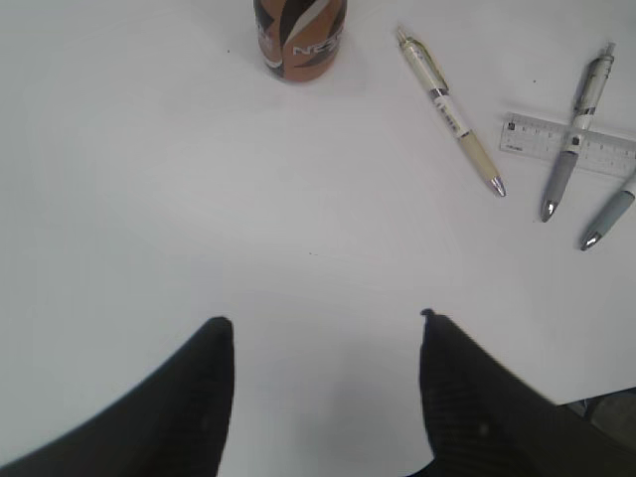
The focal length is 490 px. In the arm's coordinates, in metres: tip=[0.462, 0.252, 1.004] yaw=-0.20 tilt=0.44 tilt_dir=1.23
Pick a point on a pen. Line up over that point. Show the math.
Pen: pixel (424, 67)
Spot straight below the gripper: (302, 288)
Offset right in the picture ≈ 0.089 m
Offset up in the picture ≈ 0.165 m
Picture right, in the arm's axes = (cos(yaw), sin(yaw)) = (cos(-0.20), sin(-0.20)) = (0.980, -0.199)
Picture up, in the arm's axes = (-sin(yaw), cos(yaw)) = (0.199, 0.980)
Move = offset right × picture right + offset up × picture up = 0.089 × (0.980, -0.199) + 0.165 × (0.199, 0.980) = (0.120, 0.144) m
Goal = tip + move = (0.462, 0.252) + (0.120, 0.144) = (0.582, 0.396) m
Length of the move = √(0.120² + 0.144²) = 0.187 m
Lined up to begin with (within 0.02 m)? 0.187 ≥ 0.02, so no
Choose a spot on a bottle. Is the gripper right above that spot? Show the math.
Bottle: pixel (299, 30)
Spot straight below the gripper: (302, 288)
Offset right in the picture ≈ -0.005 m
Offset up in the picture ≈ 0.154 m
Picture right, in the arm's axes = (cos(yaw), sin(yaw)) = (cos(-0.20), sin(-0.20)) = (0.980, -0.199)
Picture up, in the arm's axes = (-sin(yaw), cos(yaw)) = (0.199, 0.980)
Move = offset right × picture right + offset up × picture up = -0.005 × (0.980, -0.199) + 0.154 × (0.199, 0.980) = (0.026, 0.152) m
Goal = tip + move = (0.462, 0.252) + (0.026, 0.152) = (0.488, 0.404) m
Length of the move = √(0.026² + 0.152²) = 0.154 m
Lined up (within 0.02 m)? 0.154 ≥ 0.02, so no
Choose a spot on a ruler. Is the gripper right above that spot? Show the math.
Ruler: pixel (527, 136)
Spot straight below the gripper: (302, 288)
Offset right in the picture ≈ 0.169 m
Offset up in the picture ≈ 0.115 m
Picture right, in the arm's axes = (cos(yaw), sin(yaw)) = (cos(-0.20), sin(-0.20)) = (0.980, -0.199)
Picture up, in the arm's axes = (-sin(yaw), cos(yaw)) = (0.199, 0.980)
Move = offset right × picture right + offset up × picture up = 0.169 × (0.980, -0.199) + 0.115 × (0.199, 0.980) = (0.189, 0.079) m
Goal = tip + move = (0.462, 0.252) + (0.189, 0.079) = (0.651, 0.331) m
Length of the move = √(0.189² + 0.079²) = 0.205 m
Lined up (within 0.02 m)? 0.205 ≥ 0.02, so no
